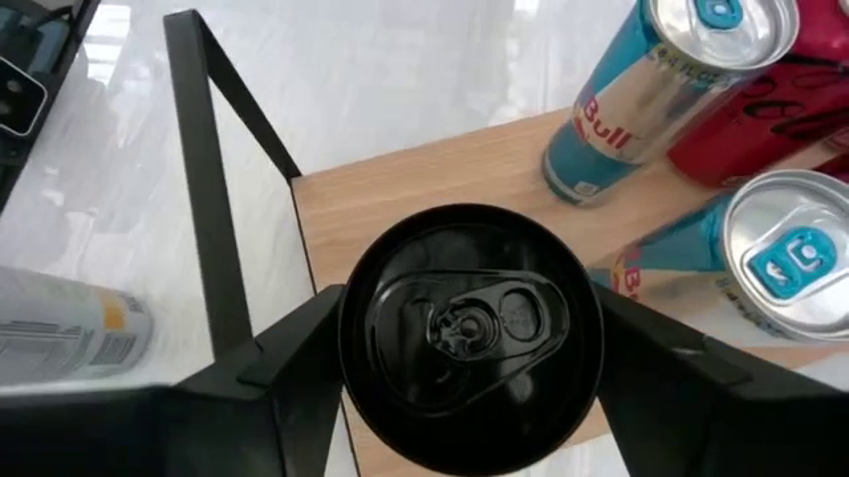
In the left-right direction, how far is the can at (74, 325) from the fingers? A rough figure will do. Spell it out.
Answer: Left one hundred eighty-two millimetres
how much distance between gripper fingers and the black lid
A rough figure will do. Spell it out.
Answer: Eighteen millimetres
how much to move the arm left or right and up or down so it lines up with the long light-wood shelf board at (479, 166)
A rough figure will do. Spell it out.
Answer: Right twenty-five millimetres, up two millimetres
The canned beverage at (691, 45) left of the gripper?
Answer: No
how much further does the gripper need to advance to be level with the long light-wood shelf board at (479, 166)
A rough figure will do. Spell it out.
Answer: One hundred seventy-five millimetres
